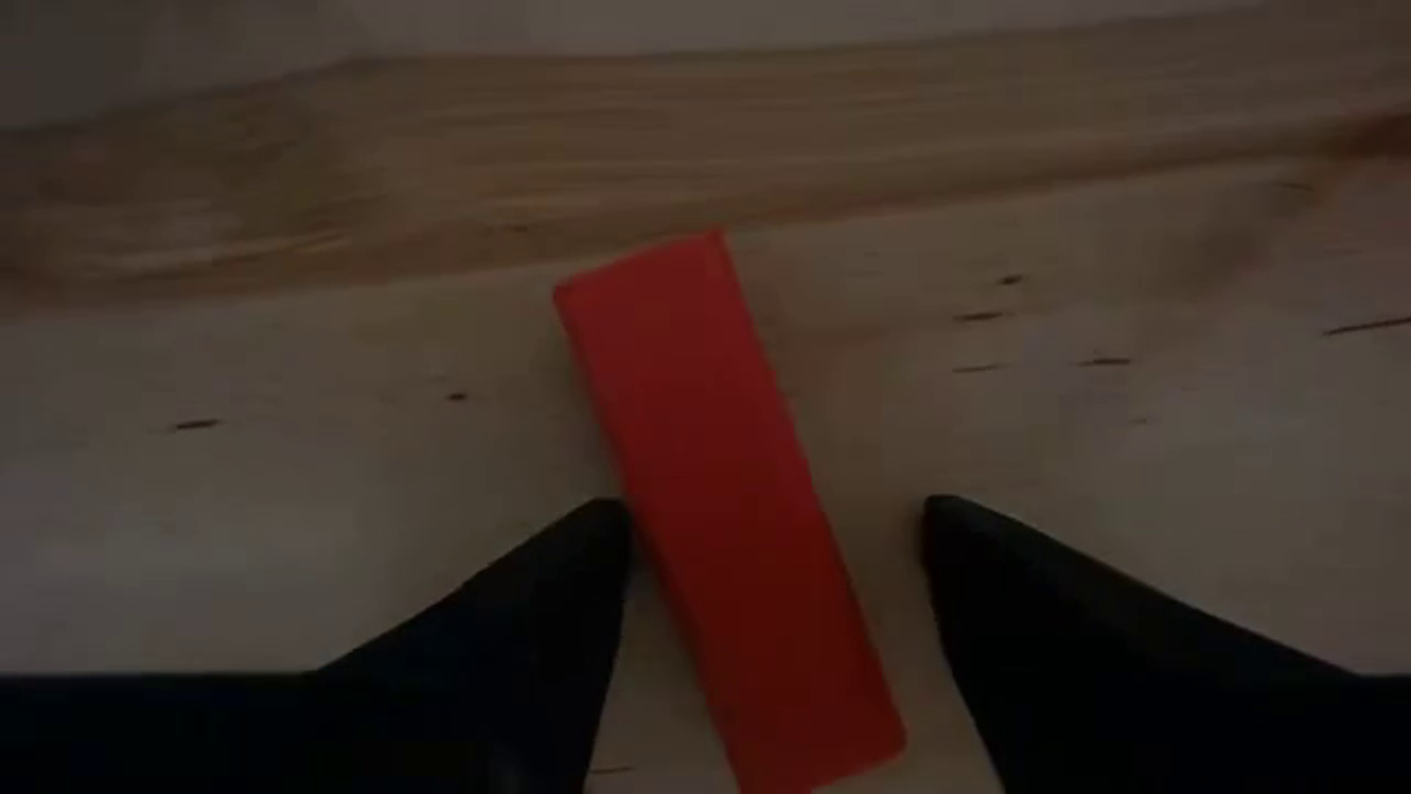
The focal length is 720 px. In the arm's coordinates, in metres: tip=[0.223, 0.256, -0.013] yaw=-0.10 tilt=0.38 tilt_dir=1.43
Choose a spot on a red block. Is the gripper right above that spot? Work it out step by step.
Red block: pixel (722, 508)
Going straight down, the gripper lands at: (776, 527)
Error right in the picture ≈ -0.010 m
Error up in the picture ≈ 0.005 m
Picture right, in the arm's axes = (cos(yaw), sin(yaw)) = (cos(-0.10), sin(-0.10)) = (0.995, -0.100)
Picture up, in the arm's axes = (-sin(yaw), cos(yaw)) = (0.100, 0.995)
Move = error right · picture right + error up · picture up = -0.010 · (0.995, -0.100) + 0.005 · (0.100, 0.995) = (-0.009, 0.006) m
Goal = tip + move = (0.223, 0.256) + (-0.009, 0.006) = (0.214, 0.262) m
Distance to move = √((-0.009)² + 0.006²) = 0.011 m
Lined up (within 0.02 m)? 0.011 < 0.02, so yes
